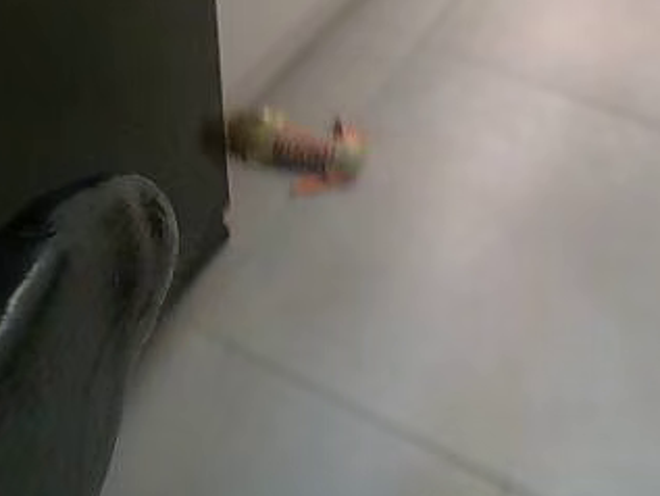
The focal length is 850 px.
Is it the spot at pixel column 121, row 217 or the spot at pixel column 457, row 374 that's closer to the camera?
The spot at pixel column 121, row 217.

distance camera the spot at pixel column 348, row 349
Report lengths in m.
~0.877 meters.

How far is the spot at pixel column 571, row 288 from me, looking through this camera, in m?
~0.918 meters.

